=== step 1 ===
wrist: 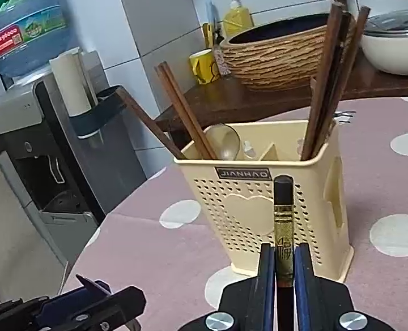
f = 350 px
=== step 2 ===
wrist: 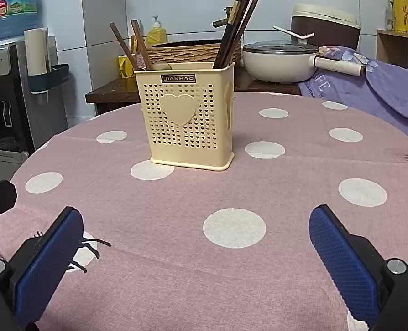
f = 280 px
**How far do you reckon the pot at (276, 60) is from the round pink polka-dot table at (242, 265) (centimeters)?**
76.3

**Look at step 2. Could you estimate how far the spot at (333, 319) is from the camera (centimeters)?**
19.3

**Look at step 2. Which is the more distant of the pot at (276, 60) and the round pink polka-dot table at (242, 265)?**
pot

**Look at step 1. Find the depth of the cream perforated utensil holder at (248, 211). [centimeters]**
31.4

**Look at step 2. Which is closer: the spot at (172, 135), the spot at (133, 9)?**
spot at (172, 135)

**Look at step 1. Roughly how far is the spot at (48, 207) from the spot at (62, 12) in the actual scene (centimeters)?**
64.8

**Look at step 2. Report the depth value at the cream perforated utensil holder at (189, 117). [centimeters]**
40.8

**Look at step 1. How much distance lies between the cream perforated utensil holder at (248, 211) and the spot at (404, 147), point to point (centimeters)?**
31.6

